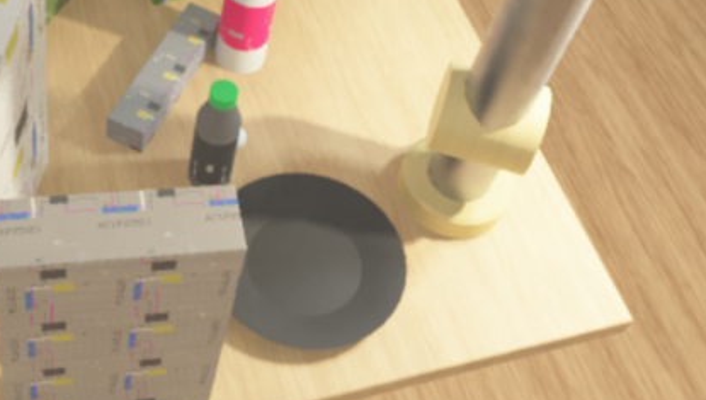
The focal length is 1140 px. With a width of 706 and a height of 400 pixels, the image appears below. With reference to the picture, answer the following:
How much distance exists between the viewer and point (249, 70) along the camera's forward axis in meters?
1.35

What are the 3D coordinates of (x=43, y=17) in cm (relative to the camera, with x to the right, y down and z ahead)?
(-28.6, -16.8, 103.6)

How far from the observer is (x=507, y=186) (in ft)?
4.25

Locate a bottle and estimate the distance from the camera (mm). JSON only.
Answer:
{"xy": [215, 137], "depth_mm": 1166}

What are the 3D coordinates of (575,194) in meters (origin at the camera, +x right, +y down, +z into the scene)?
(0.435, -0.011, 2.264)

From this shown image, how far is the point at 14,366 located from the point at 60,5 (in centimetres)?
55.3

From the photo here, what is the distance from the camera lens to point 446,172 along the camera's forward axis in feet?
4.08

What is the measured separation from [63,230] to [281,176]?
1.452ft

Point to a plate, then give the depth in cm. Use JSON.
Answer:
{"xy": [315, 262], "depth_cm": 122.2}

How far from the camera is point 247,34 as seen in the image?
129.9 centimetres

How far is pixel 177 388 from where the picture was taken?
41.25 inches

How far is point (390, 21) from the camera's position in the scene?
4.770 ft

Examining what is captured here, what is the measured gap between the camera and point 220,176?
1.23 m

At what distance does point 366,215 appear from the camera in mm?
1258
